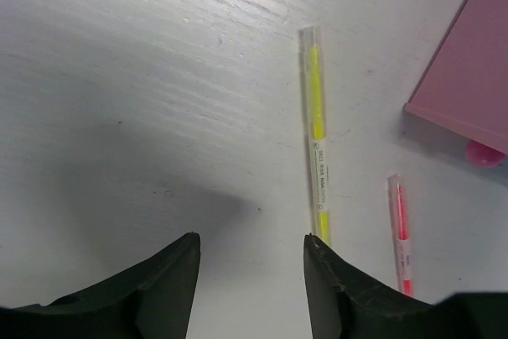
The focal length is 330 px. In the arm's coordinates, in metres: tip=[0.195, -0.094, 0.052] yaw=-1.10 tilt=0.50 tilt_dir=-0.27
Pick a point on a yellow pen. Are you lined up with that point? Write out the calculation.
Yellow pen: at (316, 143)
Going straight down, the gripper lands at: (226, 198)
Gap right in the image ≈ 0.053 m
Gap up in the image ≈ 0.027 m
Image right, in the arm's axes = (cos(yaw), sin(yaw)) = (cos(-1.10), sin(-1.10)) = (0.454, -0.891)
Image up, in the arm's axes = (-sin(yaw), cos(yaw)) = (0.891, 0.454)
Move = gap right * image right + gap up * image up = 0.053 * (0.454, -0.891) + 0.027 * (0.891, 0.454) = (0.048, -0.035) m
New position = tip + move = (0.195, -0.094) + (0.048, -0.035) = (0.243, -0.129) m
Length of the move = sqrt(0.048^2 + (-0.035)^2) = 0.059 m
Lined up (within 0.02 m)? 0.059 >= 0.02, so no
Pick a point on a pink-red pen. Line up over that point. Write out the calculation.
Pink-red pen: at (401, 243)
Going straight down, the gripper lands at: (226, 198)
Gap right in the image ≈ 0.135 m
Gap up in the image ≈ -0.064 m
Image right, in the arm's axes = (cos(yaw), sin(yaw)) = (cos(-1.10), sin(-1.10)) = (0.454, -0.891)
Image up, in the arm's axes = (-sin(yaw), cos(yaw)) = (0.891, 0.454)
Move = gap right * image right + gap up * image up = 0.135 * (0.454, -0.891) + (-0.064) * (0.891, 0.454) = (0.004, -0.149) m
New position = tip + move = (0.195, -0.094) + (0.004, -0.149) = (0.199, -0.243) m
Length of the move = sqrt(0.004^2 + (-0.149)^2) = 0.149 m
Lined up to begin with (within 0.02 m)? 0.149 >= 0.02, so no
